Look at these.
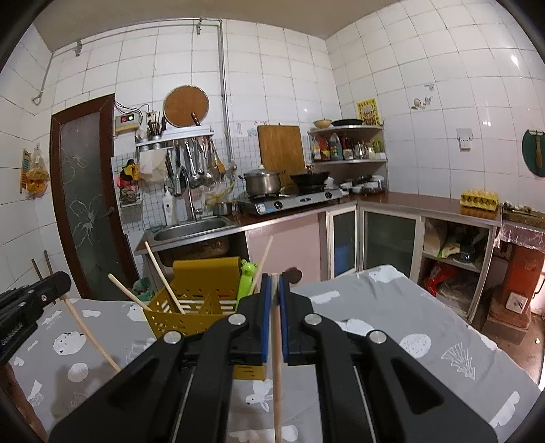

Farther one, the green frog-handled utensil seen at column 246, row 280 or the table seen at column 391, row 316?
That's the table.
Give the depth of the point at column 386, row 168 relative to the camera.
I'd say 1.751 m.
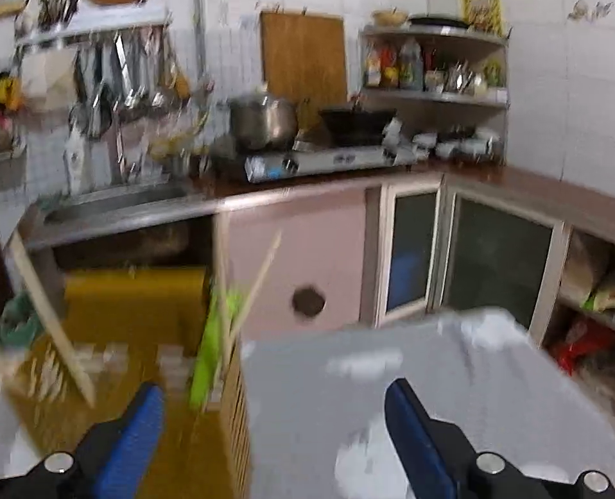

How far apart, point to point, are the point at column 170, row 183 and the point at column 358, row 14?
About 1.272 m, straight-line.
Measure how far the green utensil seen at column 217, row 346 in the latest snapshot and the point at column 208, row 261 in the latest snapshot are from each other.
1.002 m
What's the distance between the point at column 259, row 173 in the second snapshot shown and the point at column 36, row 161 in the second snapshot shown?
Somewhere around 0.878 m.
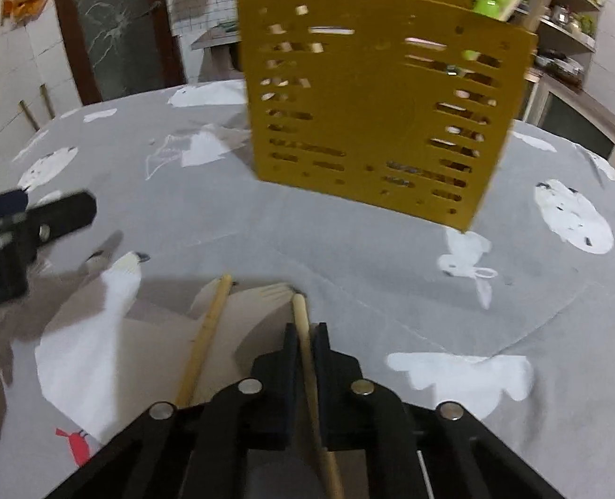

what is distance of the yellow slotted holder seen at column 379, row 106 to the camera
0.133 m, roughly.
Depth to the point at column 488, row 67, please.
About 0.094 m from the camera.
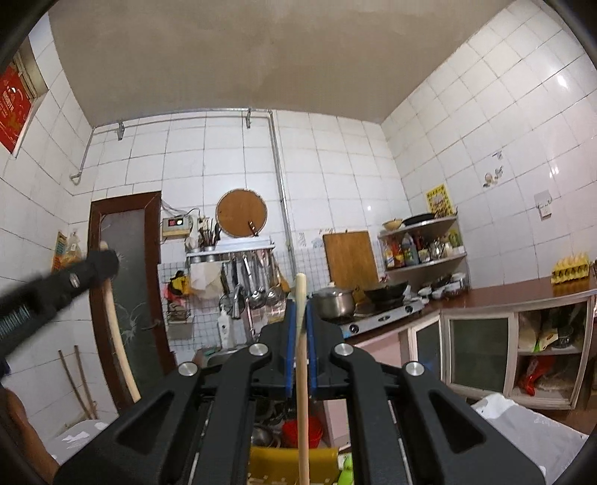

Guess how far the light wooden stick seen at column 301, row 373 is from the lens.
Looks like 0.104 m.
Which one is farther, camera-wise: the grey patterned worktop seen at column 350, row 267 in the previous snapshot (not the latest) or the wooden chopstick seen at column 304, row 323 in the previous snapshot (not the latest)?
It would be the grey patterned worktop.
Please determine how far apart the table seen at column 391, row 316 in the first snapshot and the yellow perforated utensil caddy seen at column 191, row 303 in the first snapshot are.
It's about 0.351 m.
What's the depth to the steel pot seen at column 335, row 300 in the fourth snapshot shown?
It's roughly 1.244 m from the lens.
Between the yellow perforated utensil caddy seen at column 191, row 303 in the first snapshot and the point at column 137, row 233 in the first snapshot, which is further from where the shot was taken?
The point at column 137, row 233 in the first snapshot is the farther one.
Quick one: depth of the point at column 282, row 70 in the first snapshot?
1.665 m from the camera.
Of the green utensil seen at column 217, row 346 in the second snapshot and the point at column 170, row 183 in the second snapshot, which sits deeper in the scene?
I think the point at column 170, row 183 in the second snapshot.
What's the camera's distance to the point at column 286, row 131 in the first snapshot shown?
That's 1.760 m.
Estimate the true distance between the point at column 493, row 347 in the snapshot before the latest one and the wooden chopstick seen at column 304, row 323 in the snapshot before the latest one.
Straight line: 0.095 m.
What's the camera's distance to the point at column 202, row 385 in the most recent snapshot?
Looks like 0.062 m.
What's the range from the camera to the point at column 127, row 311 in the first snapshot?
It's about 0.395 m away.
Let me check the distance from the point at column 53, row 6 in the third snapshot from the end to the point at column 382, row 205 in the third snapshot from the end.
1.421 m or so.
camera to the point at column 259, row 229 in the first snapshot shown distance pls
That's 1.207 m.
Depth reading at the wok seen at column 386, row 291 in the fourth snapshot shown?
1.334 m.
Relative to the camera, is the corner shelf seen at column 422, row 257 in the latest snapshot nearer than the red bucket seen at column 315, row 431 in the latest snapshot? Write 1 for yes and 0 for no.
0
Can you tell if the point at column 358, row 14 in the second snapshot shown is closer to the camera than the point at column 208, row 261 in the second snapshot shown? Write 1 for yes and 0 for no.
0
